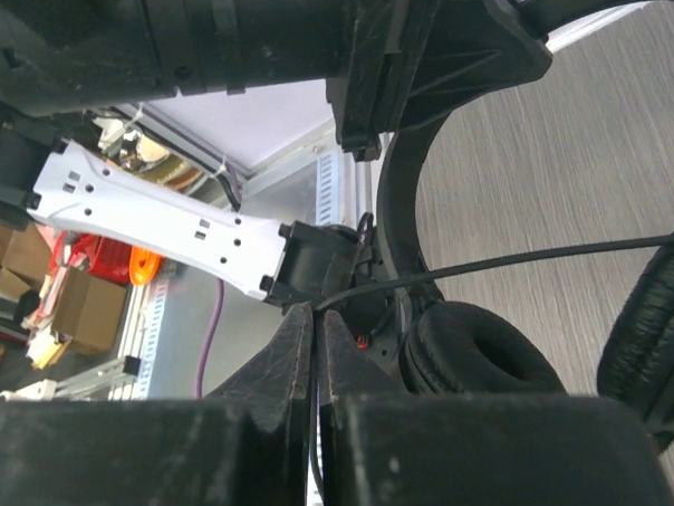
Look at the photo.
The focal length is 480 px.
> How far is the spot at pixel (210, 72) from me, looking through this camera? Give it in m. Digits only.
0.153
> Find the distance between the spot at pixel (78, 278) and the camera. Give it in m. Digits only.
2.599
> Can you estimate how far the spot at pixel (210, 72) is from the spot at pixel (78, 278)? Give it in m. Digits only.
2.815
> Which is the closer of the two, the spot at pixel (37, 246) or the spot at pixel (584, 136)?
spot at pixel (584, 136)
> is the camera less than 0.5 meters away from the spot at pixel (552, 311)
Yes
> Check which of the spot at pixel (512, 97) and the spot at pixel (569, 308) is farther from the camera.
spot at pixel (512, 97)
